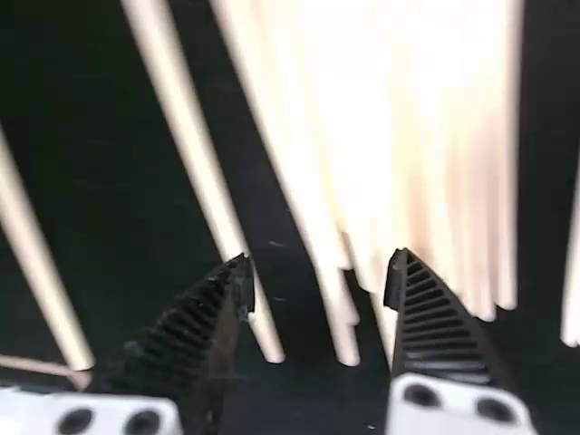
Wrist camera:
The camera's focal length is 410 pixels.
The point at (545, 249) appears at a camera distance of 0.14 metres.
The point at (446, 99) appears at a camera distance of 0.12 metres.
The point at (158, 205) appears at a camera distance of 0.14 metres.
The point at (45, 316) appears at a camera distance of 0.15 metres.
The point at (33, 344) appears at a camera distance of 0.16 metres.
